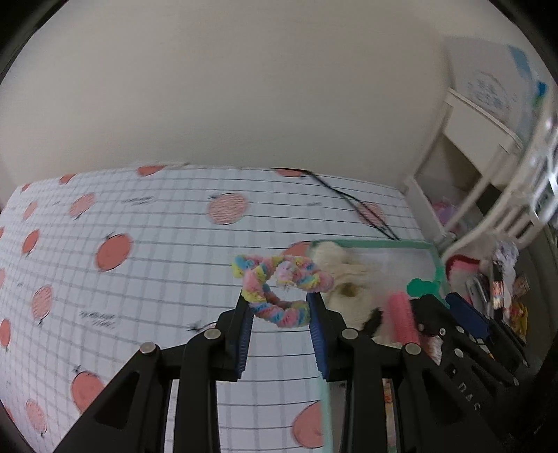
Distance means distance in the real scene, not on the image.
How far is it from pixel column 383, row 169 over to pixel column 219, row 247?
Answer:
About 375 millimetres
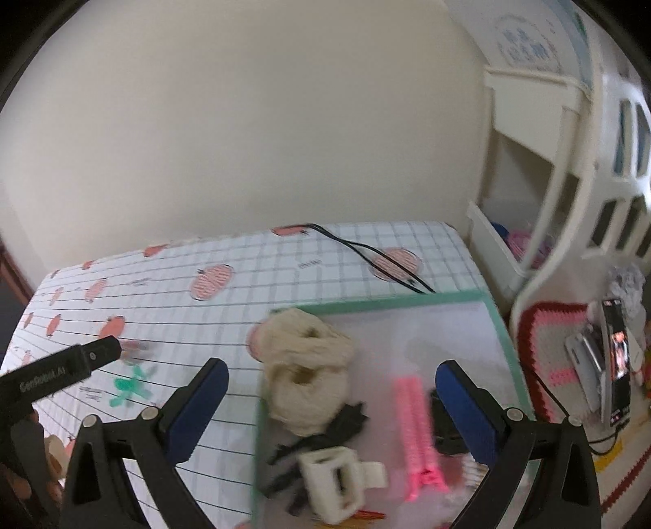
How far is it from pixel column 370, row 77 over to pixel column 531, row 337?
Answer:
About 362 millimetres
